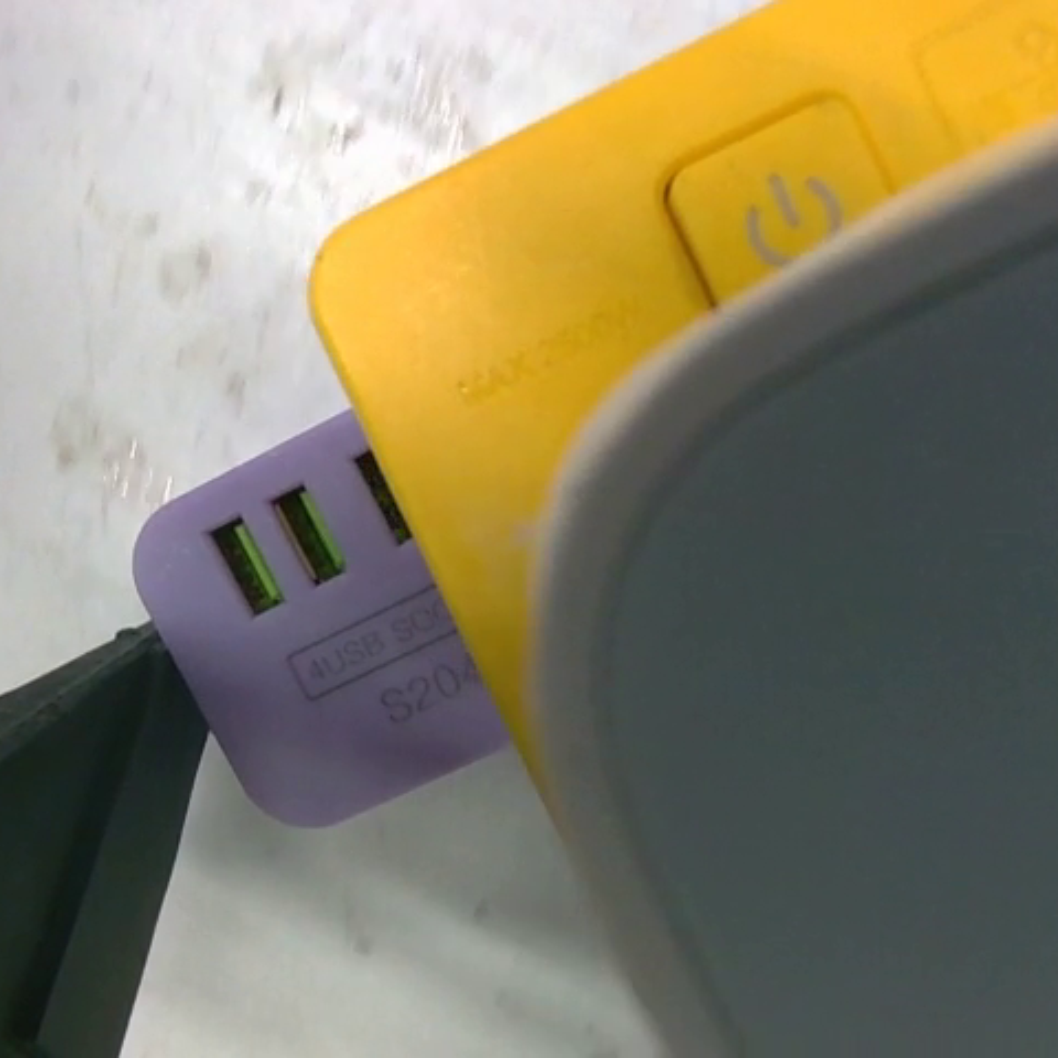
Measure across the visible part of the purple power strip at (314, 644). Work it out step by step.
Actual size ≈ 4.8 cm
Edge pixels: (231, 472), (389, 799)
Size in the image = √((389 − 231)² + (799 − 472)²) = 363 px
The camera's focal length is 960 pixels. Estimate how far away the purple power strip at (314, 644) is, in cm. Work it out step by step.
Distance = focal length × actual size ÷ size in the image = 960 × 4.8 ÷ 363 = 12.7 cm
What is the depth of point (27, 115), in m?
0.149
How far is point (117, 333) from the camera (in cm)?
15.3
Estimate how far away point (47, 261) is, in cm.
15.2
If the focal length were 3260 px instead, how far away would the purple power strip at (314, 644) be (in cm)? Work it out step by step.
Distance = focal length × actual size ÷ size in the image = 3260 × 4.8 ÷ 363 = 43.1 cm
